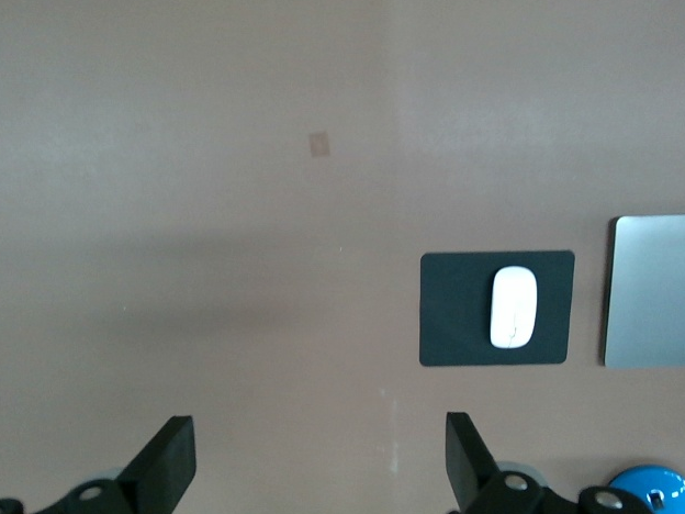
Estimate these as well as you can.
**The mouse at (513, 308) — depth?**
Estimated at 0.555 metres.

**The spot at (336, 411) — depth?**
Estimated at 0.604 metres.

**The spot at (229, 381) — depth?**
Estimated at 0.598 metres.

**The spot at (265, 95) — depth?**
Estimated at 0.529 metres.

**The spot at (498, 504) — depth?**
Estimated at 0.095 metres.

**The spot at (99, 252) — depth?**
Estimated at 0.569 metres.

